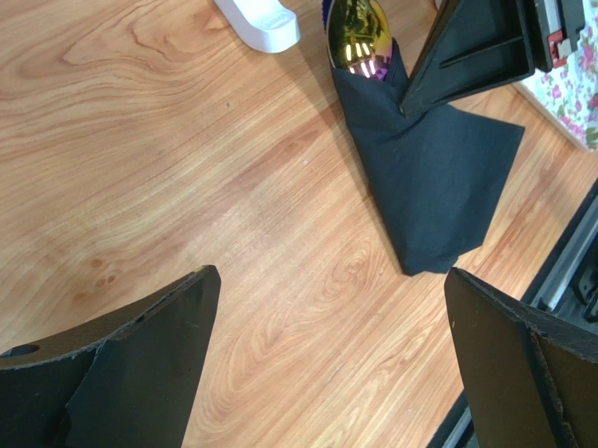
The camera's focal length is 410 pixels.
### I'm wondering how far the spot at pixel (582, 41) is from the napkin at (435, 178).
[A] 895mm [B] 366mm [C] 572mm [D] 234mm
B

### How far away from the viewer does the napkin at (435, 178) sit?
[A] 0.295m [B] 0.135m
A

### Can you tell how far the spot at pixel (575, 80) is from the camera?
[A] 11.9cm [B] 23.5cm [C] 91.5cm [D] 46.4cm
D

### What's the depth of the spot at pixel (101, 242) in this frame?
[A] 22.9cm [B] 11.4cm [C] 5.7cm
A

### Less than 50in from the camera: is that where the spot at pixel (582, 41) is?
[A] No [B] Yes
B

